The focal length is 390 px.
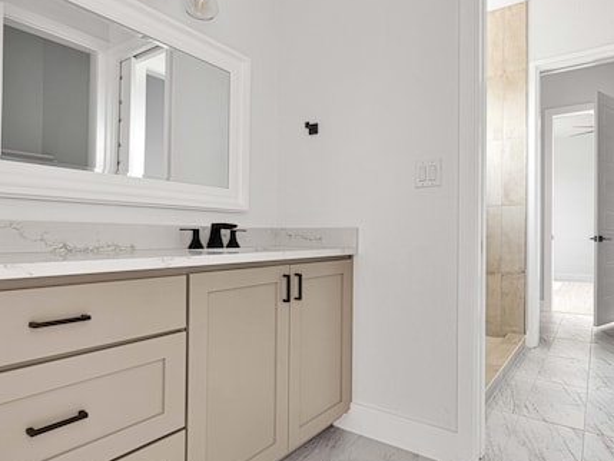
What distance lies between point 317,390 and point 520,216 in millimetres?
2333

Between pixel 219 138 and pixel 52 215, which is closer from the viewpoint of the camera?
pixel 52 215

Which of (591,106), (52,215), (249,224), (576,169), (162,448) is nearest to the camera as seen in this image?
(162,448)

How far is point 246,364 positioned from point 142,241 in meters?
0.68

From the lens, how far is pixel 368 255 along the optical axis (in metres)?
1.85

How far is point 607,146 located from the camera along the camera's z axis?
332 cm

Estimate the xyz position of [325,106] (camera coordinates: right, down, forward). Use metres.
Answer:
(0.11, -0.64, 2.03)

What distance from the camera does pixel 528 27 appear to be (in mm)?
3117

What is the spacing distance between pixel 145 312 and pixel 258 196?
111cm

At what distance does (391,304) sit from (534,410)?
1.07 m

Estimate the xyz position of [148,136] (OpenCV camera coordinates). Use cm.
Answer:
(-64, -39, 174)

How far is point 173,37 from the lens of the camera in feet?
5.93

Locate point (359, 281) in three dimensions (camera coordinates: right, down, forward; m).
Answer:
(0.27, 0.25, 1.88)

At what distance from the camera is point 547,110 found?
14.5 feet

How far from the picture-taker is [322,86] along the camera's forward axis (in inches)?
80.6

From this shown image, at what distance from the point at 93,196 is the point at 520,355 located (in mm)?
2934

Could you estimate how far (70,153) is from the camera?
1.52 metres

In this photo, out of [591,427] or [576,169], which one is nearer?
[591,427]

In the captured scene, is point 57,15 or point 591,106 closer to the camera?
point 57,15

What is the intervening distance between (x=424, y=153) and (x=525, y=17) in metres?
2.45

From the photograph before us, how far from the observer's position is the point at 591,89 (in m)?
4.10

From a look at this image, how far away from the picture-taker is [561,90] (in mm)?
4351

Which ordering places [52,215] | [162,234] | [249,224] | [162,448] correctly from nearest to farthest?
[162,448] < [52,215] < [162,234] < [249,224]
